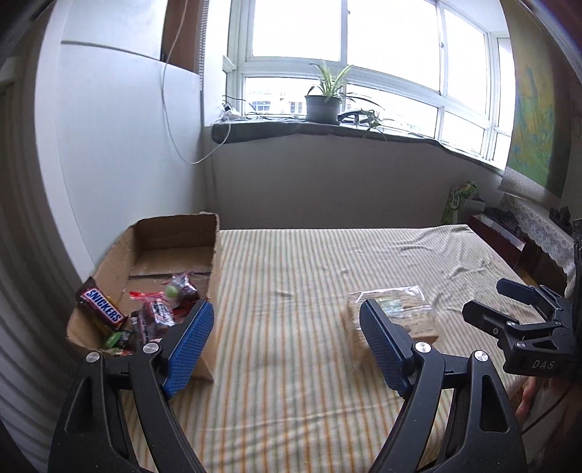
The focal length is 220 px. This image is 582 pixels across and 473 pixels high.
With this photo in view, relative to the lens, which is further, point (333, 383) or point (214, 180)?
point (214, 180)

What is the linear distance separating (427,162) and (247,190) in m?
0.757

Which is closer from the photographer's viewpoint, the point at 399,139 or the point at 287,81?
the point at 399,139

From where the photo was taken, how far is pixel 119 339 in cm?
17.9

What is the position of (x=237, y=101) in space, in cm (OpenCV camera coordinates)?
(-31.2, -89.4, 119.3)

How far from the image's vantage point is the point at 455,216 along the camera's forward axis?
2.713ft

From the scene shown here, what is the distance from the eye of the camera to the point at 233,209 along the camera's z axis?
85.0 cm

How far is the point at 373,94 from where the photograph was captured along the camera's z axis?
4.085 feet

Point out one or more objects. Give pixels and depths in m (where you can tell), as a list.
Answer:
- box (216, 276)
- bed (291, 276): 0.327 m

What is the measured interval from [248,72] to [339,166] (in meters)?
0.989

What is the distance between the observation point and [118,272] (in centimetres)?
26.0

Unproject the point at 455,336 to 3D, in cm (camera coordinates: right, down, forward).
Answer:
(22.9, 12.7, 21.9)

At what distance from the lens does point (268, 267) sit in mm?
343

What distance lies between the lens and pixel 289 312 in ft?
0.888

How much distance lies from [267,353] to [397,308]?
154 millimetres

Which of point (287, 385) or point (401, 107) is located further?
point (401, 107)

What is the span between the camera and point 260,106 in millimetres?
1283

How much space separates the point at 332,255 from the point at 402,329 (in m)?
0.295
